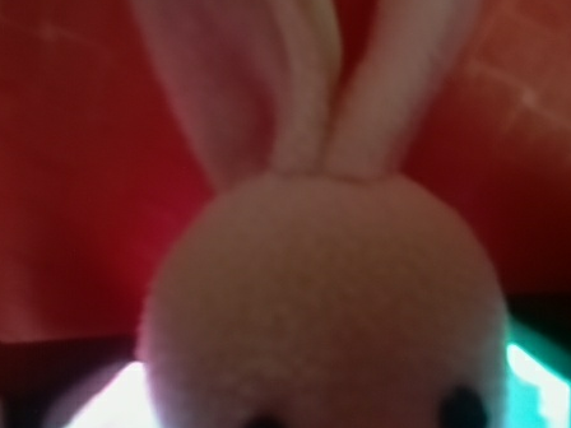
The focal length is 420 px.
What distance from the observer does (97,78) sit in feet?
0.22

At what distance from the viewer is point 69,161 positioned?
73 millimetres

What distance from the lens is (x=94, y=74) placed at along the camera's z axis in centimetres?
6.7

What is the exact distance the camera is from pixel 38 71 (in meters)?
0.07
